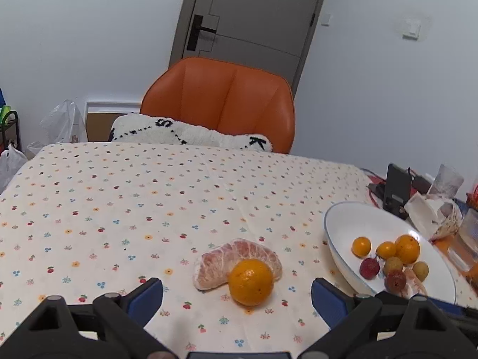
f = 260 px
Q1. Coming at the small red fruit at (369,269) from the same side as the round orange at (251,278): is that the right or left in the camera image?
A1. left

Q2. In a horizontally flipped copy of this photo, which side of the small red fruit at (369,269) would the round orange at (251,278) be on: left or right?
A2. right

